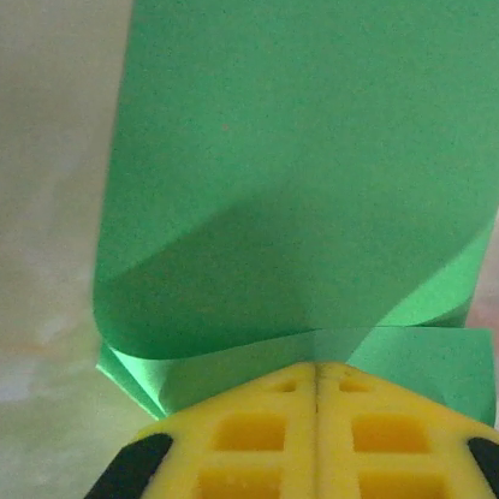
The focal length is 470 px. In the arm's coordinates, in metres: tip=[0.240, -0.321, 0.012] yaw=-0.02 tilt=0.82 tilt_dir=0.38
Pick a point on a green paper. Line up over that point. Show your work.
Green paper: at (324, 96)
Where the gripper would land: (316, 357)
Error right in the image: about -0.001 m
Error up in the image: about 0.051 m
Image right, in the arm's axes = (cos(yaw), sin(yaw)) = (cos(-0.02), sin(-0.02)) = (1.000, -0.020)
Image up, in the arm's axes = (-sin(yaw), cos(yaw)) = (0.020, 1.000)
Move = error right * image right + error up * image up = -0.001 * (1.000, -0.020) + 0.051 * (0.020, 1.000) = (0.000, 0.051) m
Goal = tip + move = (0.240, -0.321) + (0.000, 0.051) = (0.240, -0.270) m
Length of the move = sqrt(0.000^2 + 0.051^2) = 0.051 m
Lined up to begin with (within 0.02 m)? 0.051 >= 0.02, so no
